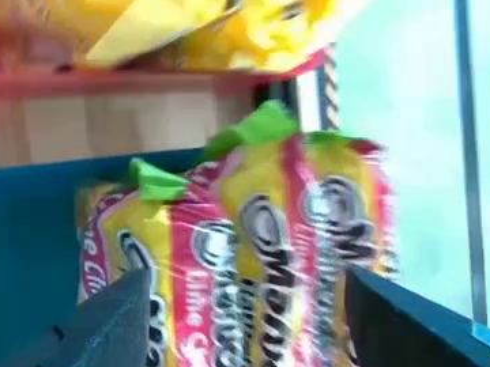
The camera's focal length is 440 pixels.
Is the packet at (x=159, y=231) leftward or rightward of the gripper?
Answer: left
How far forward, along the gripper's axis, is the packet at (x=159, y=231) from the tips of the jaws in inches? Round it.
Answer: approximately 1 inch
